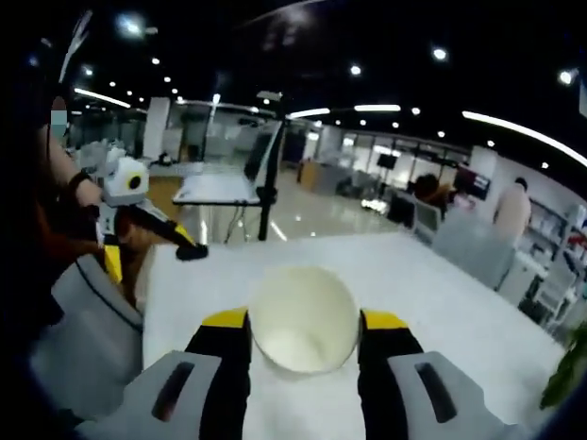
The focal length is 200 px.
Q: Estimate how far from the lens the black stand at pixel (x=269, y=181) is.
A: About 755 millimeters from the camera.
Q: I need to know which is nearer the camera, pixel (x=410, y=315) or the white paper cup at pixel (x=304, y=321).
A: The nearer one is the white paper cup at pixel (x=304, y=321).
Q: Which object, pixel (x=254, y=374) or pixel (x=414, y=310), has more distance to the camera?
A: Pixel (x=414, y=310) is deeper.
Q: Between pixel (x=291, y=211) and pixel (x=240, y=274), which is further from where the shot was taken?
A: Pixel (x=291, y=211) sits farther back.
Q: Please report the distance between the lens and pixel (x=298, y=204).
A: Estimated at 4205 millimeters.
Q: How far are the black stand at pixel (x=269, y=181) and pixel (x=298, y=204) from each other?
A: The distance is about 3460 millimeters.
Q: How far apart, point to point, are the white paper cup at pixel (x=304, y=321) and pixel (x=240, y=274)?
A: Around 424 millimeters, point to point.
